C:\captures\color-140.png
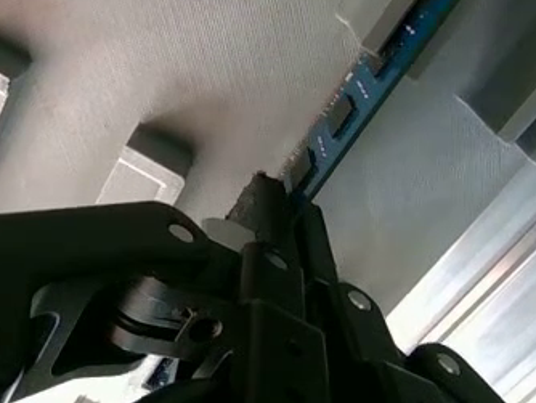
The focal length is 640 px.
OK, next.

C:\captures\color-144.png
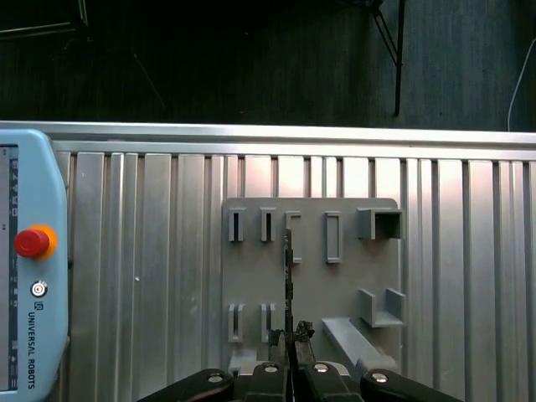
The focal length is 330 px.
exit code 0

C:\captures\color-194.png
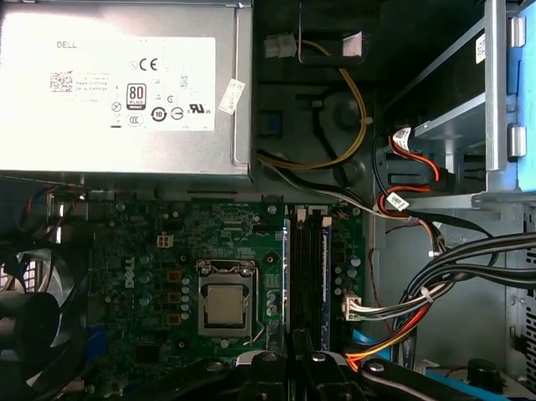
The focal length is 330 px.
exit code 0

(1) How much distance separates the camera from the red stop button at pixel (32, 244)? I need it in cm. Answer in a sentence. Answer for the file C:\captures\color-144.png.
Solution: The picture puts the red stop button at pixel (32, 244) at a depth of 33.2 centimetres.
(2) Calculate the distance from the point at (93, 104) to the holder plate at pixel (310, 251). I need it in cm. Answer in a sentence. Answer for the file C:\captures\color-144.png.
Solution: The distance separating the point at (93, 104) and the holder plate at pixel (310, 251) is roughly 115.0 centimetres.
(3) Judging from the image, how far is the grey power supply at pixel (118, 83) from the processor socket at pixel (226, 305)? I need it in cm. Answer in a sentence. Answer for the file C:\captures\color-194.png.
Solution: As the crow flies, the grey power supply at pixel (118, 83) to the processor socket at pixel (226, 305) is 19.5 centimetres.
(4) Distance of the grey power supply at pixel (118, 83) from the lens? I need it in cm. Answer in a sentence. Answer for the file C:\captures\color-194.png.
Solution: The grey power supply at pixel (118, 83) has a depth from the camera of 14.8 centimetres.
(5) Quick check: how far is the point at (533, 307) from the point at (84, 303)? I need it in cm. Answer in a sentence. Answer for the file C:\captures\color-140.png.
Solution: Taking depth into account, the point at (533, 307) and the point at (84, 303) are 14.5 centimetres apart.
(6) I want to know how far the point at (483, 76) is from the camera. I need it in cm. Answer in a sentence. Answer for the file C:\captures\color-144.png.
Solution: The point at (483, 76) is at a depth of 129.3 centimetres.
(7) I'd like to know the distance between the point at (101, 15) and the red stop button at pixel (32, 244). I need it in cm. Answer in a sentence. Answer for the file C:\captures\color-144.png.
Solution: The vector from the point at (101, 15) to the red stop button at pixel (32, 244) has a length of 123.6 centimetres.
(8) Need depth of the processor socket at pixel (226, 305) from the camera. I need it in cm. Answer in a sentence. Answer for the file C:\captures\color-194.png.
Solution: The processor socket at pixel (226, 305) is at a depth of 28.0 centimetres.
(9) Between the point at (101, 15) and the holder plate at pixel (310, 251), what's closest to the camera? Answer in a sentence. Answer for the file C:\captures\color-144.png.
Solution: Between the point at (101, 15) and the holder plate at pixel (310, 251), the one more in the foreground is the holder plate at pixel (310, 251).
